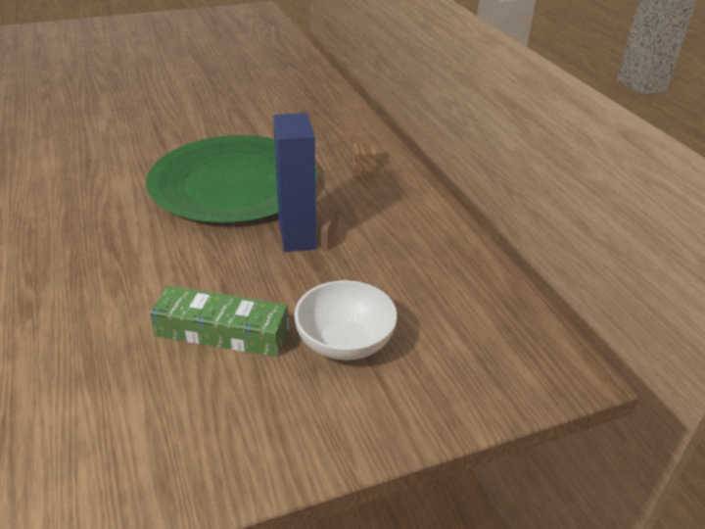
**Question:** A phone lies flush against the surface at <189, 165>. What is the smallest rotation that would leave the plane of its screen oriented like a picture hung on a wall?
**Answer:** 74°

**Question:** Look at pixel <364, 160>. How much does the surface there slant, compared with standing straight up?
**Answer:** 0°

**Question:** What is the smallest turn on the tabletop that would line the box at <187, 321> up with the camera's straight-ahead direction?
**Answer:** 79°

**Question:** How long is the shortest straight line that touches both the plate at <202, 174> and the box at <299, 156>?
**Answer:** 0.4 cm

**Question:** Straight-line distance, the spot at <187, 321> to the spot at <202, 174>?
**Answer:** 37.8 cm

